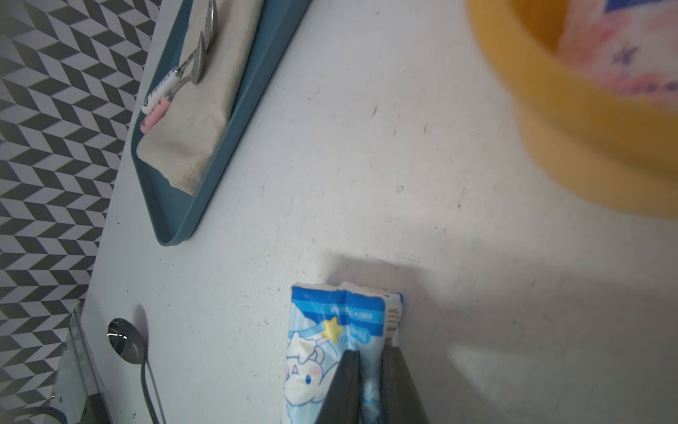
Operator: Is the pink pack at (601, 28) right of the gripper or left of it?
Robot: Right
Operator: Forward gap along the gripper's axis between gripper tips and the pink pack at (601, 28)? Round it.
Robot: Roughly 0.03 m
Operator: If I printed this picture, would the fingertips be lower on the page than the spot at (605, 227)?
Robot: Yes
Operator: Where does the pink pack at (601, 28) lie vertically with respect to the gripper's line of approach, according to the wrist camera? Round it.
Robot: 0.10 m up
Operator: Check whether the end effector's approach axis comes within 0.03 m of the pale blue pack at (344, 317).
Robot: Yes
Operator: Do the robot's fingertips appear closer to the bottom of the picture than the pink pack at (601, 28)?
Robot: Yes
